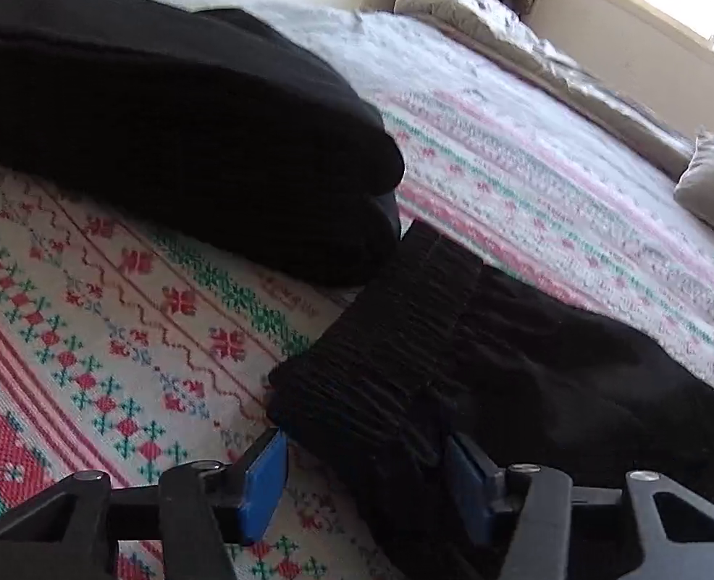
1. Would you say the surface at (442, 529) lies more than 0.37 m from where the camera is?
No
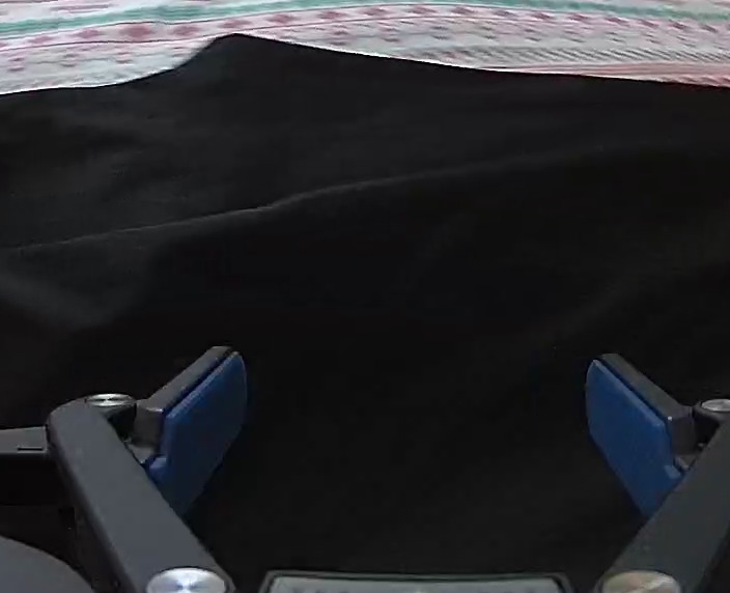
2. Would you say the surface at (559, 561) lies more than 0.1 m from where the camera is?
Yes
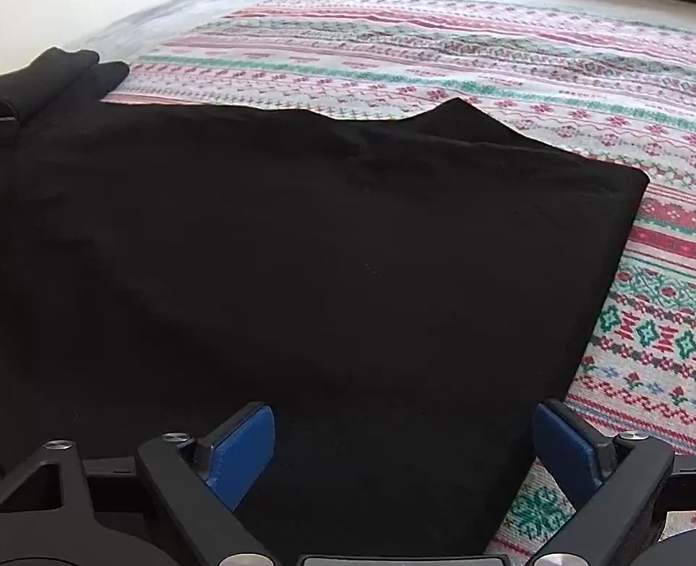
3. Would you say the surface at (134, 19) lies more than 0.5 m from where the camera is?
Yes
